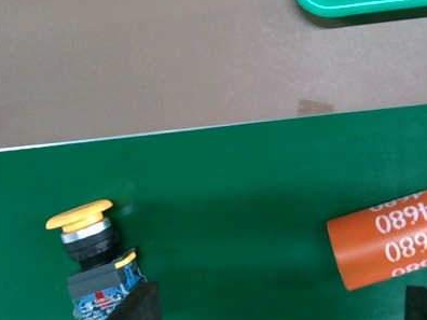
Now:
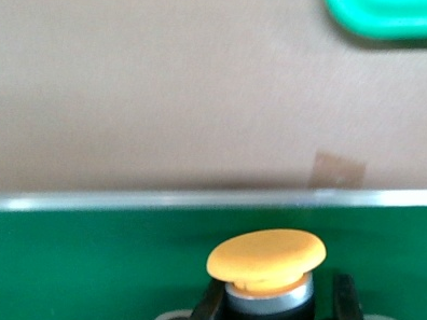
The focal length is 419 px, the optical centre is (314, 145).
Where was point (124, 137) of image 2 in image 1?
[167, 102]
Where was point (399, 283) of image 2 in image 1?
[352, 163]
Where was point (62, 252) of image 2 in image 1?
[146, 163]
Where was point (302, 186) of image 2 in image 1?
hidden
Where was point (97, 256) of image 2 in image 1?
[168, 164]
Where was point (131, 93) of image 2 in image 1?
[169, 71]
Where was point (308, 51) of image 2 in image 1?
[287, 31]
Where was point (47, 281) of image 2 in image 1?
[139, 182]
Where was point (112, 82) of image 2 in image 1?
[156, 65]
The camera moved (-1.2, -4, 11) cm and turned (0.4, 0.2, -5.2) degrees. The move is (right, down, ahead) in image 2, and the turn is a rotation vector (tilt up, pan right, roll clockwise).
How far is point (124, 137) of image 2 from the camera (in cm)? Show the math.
Match in image 1: (167, 102)
Lens distortion: small
Corrected for the turn = (167, 102) rotated by (-0.4, -0.2, 5.2) degrees = (170, 92)
Shift in x = 170 − 124 = 46 px
Pixels from centre = 170 − 314 = -144 px
Depth = (focal length × move right − pixels from centre × move ahead) / shift = (419 × (-1.2) − (-144) × 11) / 46 = (-502.8 − (-1584)) / 46 = 1081.2 / 46 = 23.5 cm
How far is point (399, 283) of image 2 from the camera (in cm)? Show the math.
Match in image 1: (352, 163)
Lens distortion: small
Corrected for the turn = (352, 163) rotated by (-0.4, -0.2, 5.2) degrees = (349, 169)
Shift in y = 169 − 283 = -114 px
Pixels from centre = 169 − 145 = 24 px
Depth = (focal length × move down − pixels from centre × move ahead) / shift = (419 × (-4) − 24 × 11) / (-114) = (-1676 − 264) / (-114) = -1940 / (-114) = 17.0 cm
